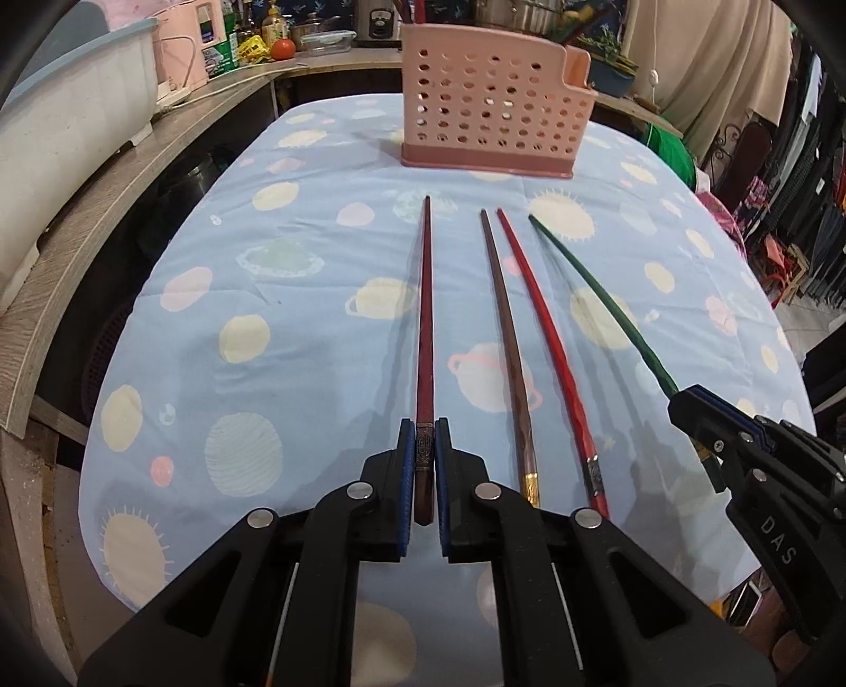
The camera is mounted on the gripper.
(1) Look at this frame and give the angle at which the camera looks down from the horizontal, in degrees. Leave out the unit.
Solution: 59
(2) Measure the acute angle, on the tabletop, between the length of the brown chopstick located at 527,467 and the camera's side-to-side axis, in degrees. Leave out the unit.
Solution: 86
